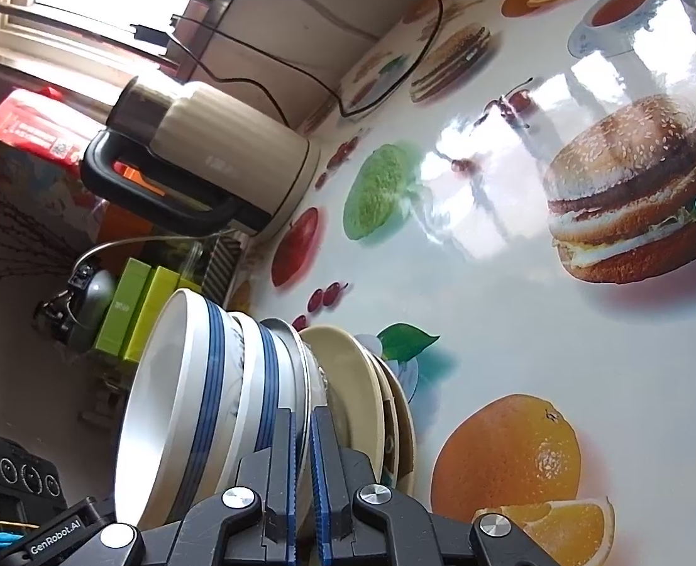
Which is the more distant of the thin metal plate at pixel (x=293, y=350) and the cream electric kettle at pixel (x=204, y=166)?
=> cream electric kettle
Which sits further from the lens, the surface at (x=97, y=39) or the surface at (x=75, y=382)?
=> surface at (x=75, y=382)
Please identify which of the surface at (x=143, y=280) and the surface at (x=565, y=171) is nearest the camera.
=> surface at (x=565, y=171)
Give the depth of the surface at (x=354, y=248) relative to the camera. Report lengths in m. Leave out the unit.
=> 0.280
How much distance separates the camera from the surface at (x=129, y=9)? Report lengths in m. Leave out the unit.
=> 0.456
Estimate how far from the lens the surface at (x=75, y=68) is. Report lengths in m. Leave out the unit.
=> 0.568
